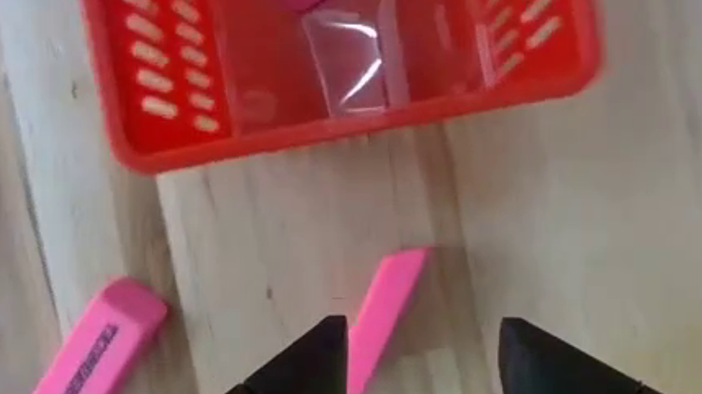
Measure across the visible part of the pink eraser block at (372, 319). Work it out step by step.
True size ≈ 1.2 cm
Edges: (359, 313), (395, 329)
Apparent size = √((395 − 359)² + (329 − 313)²) = 39 px
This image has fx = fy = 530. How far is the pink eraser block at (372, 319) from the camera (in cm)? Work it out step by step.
Distance from the camera = focal length × true size / apparent size = 530 × 1.2 / 39 = 16.3 cm
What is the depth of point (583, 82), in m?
0.116
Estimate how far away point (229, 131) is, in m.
0.173
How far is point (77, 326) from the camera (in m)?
0.171
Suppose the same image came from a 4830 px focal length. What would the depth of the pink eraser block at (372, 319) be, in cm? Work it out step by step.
Distance from the camera = focal length × true size / apparent size = 4830 × 1.2 / 39 = 148.6 cm
